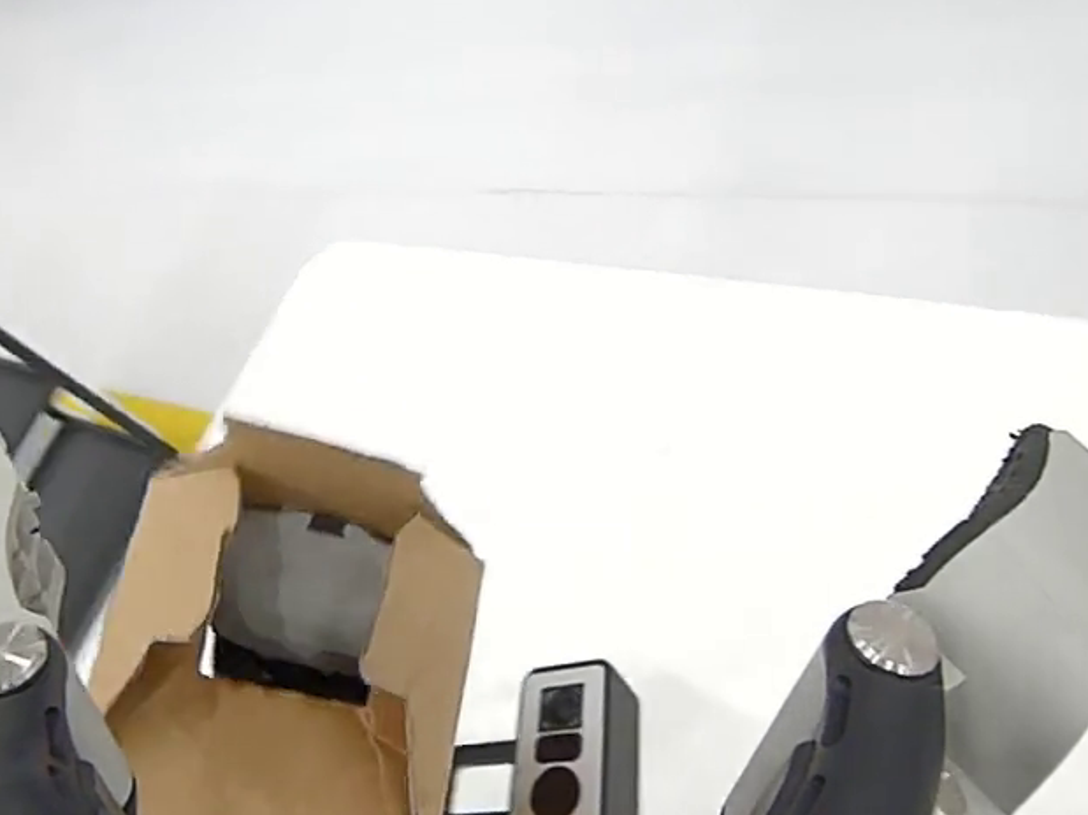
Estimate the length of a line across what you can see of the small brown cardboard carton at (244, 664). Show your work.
Physical size ≈ 8.0 cm
Endpoints: (105, 634), (457, 710)
Size in the image = √((457 - 105)² + (710 - 634)²) = 360 px
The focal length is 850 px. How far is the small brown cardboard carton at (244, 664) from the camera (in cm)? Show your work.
Depth = focal length · physical size / size in the image = 850 · 8.0 / 360 = 18.9 cm
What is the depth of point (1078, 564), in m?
0.086
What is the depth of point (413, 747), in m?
0.184
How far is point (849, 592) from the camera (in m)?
0.460
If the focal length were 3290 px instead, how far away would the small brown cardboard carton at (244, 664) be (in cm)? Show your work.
Depth = focal length · physical size / size in the image = 3290 · 8.0 / 360 = 73.1 cm
